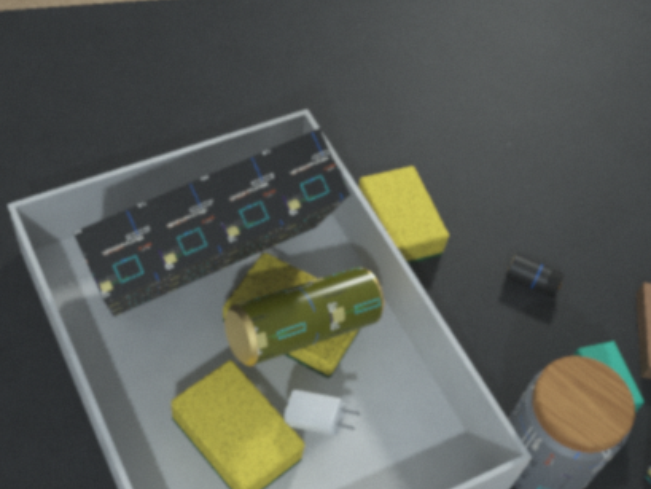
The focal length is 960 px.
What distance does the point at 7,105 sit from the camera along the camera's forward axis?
101.6 cm

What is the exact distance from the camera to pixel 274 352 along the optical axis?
79.1 cm

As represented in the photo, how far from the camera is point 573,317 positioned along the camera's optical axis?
93.5 centimetres

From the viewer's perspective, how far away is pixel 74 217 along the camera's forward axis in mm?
904

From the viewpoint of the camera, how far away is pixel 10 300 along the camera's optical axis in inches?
34.77

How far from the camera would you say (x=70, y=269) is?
0.905 meters

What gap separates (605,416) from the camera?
744 mm

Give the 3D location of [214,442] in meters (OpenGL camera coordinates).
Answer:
(-0.091, -0.162, -0.784)

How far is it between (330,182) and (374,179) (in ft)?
0.670

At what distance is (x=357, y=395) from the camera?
86.1 cm

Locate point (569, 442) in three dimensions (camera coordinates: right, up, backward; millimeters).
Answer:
(185, -150, -733)

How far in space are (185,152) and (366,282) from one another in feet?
0.718

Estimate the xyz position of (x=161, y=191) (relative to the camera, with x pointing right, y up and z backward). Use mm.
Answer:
(-160, 51, -937)

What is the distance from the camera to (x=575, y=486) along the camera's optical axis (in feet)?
2.602

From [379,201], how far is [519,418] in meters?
0.270

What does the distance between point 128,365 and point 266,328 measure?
0.154 m

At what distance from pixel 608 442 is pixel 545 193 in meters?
0.353
